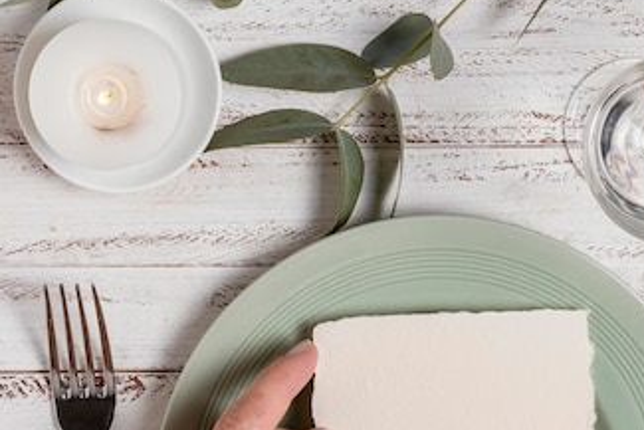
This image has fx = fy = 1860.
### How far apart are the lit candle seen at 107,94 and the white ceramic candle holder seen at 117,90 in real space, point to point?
around 4 millimeters

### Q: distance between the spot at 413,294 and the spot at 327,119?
around 81 millimeters

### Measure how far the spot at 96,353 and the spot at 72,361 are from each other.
around 12 millimeters

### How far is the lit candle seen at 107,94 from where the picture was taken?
around 753 millimeters

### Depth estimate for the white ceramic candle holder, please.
around 754 millimeters

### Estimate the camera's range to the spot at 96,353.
around 791 millimeters

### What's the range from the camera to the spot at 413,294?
around 771 millimeters

